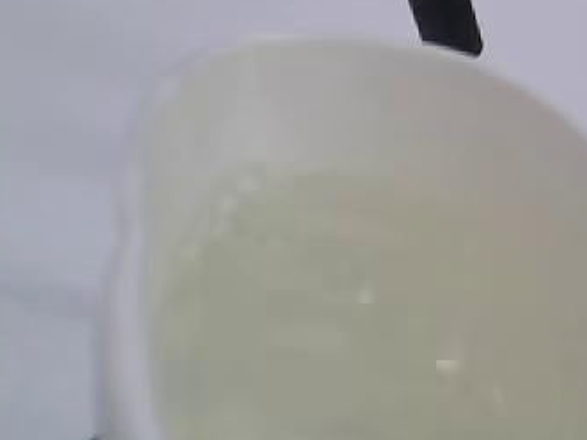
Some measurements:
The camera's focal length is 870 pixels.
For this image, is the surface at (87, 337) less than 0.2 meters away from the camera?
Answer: no
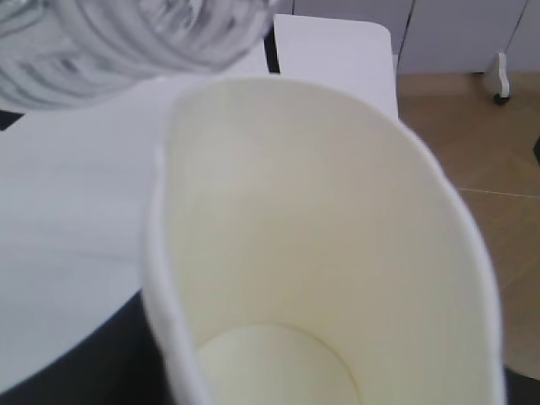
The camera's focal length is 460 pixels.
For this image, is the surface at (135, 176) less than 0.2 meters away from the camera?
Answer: no
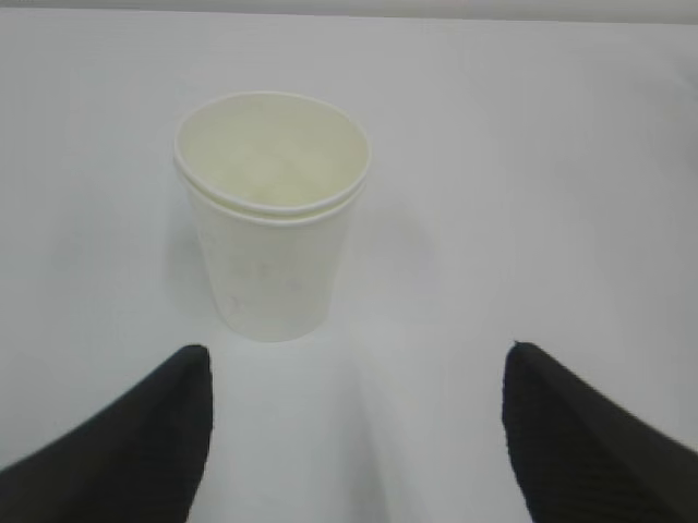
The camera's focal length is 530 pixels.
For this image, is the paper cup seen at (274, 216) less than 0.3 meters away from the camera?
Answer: yes
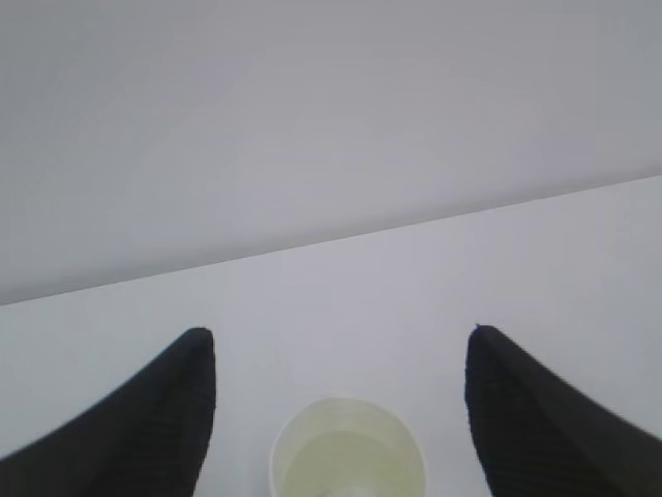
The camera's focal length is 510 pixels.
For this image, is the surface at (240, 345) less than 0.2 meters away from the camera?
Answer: no
